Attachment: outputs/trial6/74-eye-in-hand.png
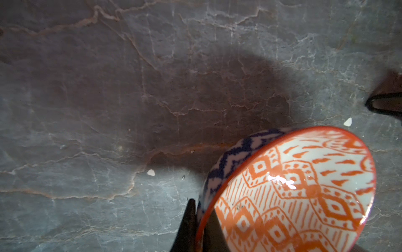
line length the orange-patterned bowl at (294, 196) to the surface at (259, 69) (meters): 0.106
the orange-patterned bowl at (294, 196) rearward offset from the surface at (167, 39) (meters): 0.027
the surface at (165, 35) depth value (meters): 0.096
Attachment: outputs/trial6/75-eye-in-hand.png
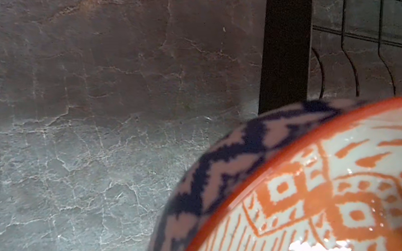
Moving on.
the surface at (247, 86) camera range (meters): 0.271
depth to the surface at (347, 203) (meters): 0.136
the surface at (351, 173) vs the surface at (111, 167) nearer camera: surface at (351, 173)
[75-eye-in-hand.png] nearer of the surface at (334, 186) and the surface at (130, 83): surface at (334, 186)
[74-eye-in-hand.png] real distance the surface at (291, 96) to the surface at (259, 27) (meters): 0.059
